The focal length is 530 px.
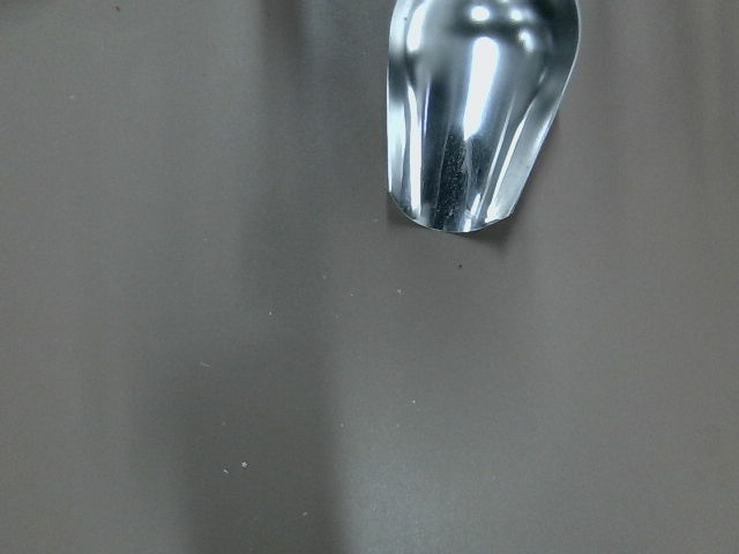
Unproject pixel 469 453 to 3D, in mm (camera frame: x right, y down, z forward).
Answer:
(56, 101, 304)

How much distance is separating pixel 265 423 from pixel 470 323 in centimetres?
13.1

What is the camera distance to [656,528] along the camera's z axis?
30.1cm

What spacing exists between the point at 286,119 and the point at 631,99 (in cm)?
20.1

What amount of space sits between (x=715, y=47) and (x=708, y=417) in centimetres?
21.5

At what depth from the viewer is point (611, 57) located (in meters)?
0.31

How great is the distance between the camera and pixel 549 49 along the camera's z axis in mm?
275

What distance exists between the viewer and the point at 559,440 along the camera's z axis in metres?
0.30

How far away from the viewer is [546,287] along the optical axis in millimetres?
307

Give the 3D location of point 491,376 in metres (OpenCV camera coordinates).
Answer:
(0.069, 0.058, 0.306)

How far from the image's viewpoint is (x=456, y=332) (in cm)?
30.7

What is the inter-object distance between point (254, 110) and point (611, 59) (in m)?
0.21

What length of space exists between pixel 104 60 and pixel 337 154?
0.15 meters

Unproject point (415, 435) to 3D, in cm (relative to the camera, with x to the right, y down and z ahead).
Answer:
(2.5, 9.2, 30.4)

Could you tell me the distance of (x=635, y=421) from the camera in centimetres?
30.4

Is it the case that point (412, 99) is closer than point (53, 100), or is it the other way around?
point (412, 99)

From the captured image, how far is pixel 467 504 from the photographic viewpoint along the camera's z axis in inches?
11.91

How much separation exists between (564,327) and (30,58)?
1.149ft

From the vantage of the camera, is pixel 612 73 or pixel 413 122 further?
pixel 612 73

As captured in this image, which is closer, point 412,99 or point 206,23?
point 412,99

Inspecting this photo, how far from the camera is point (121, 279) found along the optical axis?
0.31 meters
